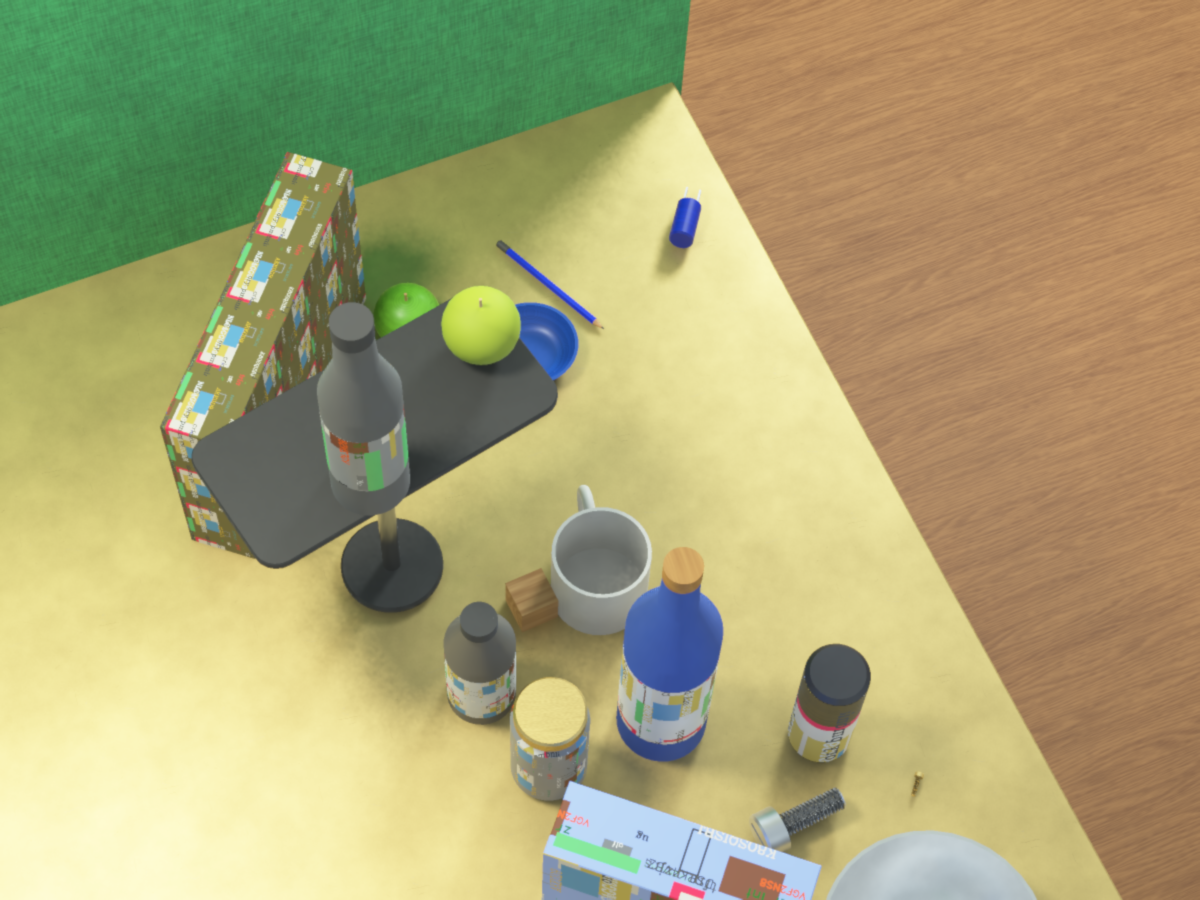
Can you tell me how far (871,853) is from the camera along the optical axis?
1858 millimetres

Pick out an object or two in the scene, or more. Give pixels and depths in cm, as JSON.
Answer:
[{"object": "box", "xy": [267, 323], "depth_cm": 188.9}, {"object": "bottle", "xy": [669, 662], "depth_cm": 176.9}]

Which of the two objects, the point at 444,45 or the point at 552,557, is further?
the point at 444,45

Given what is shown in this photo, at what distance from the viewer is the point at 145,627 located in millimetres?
1983

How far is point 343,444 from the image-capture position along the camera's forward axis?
5.442ft

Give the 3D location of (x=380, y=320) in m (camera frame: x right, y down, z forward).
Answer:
(-0.196, -0.116, 2.084)

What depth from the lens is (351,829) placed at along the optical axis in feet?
6.249

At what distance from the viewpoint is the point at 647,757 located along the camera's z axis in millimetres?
1938

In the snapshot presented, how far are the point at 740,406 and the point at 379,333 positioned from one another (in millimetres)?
331

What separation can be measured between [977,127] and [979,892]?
5.784ft

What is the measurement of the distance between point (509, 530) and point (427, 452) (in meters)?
0.272

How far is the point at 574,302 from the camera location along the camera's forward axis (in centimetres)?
214.1

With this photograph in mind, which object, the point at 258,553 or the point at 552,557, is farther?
the point at 552,557

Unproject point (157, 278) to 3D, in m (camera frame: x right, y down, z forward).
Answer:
(-0.407, -0.158, 2.148)

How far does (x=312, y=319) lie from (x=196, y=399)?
0.161 m

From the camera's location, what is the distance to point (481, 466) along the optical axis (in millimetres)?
2066

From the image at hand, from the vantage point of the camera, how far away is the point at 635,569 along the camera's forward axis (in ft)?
6.623

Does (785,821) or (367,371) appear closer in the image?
(367,371)
